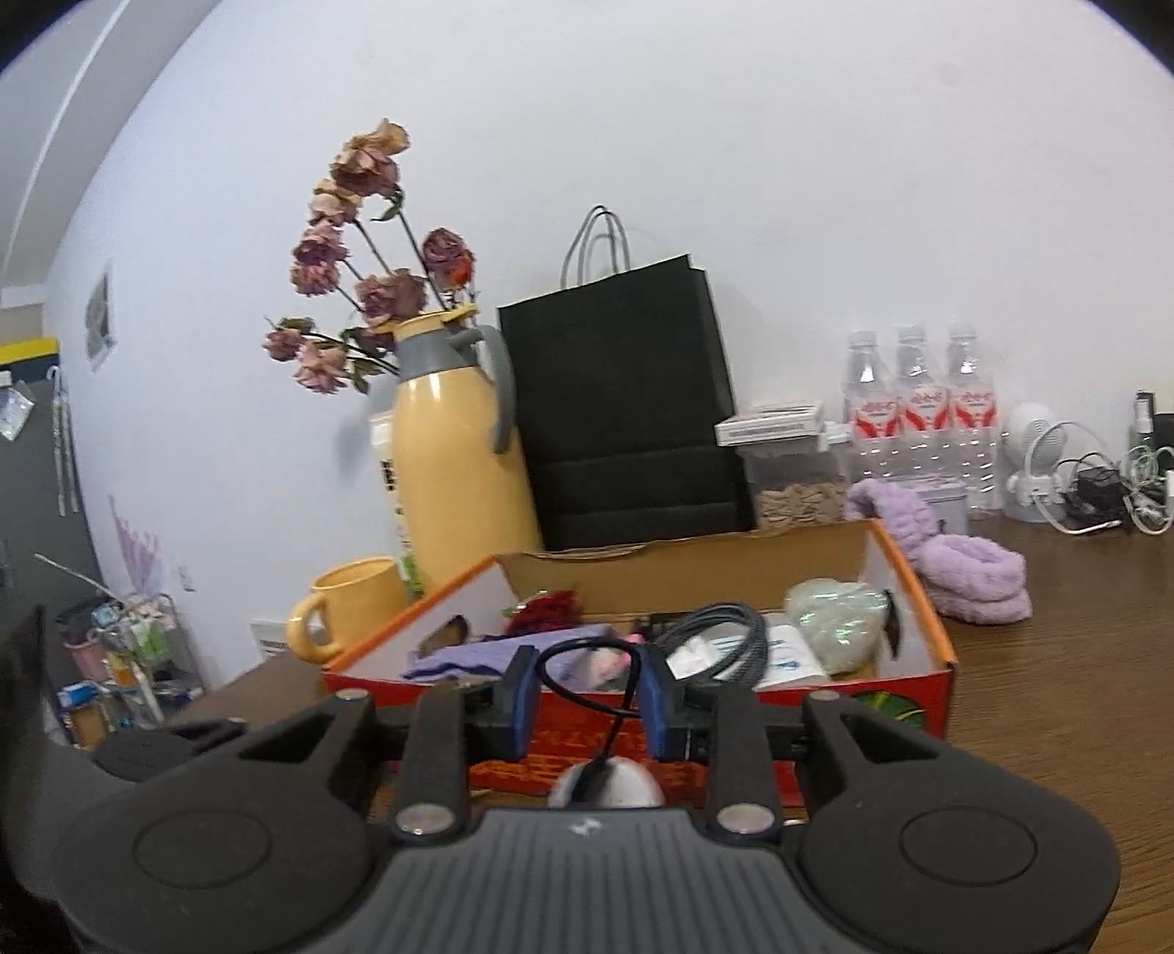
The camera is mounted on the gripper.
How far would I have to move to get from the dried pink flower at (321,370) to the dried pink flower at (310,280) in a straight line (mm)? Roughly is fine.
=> Roughly 146 mm.
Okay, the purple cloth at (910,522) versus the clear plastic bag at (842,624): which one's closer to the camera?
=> That's the clear plastic bag.
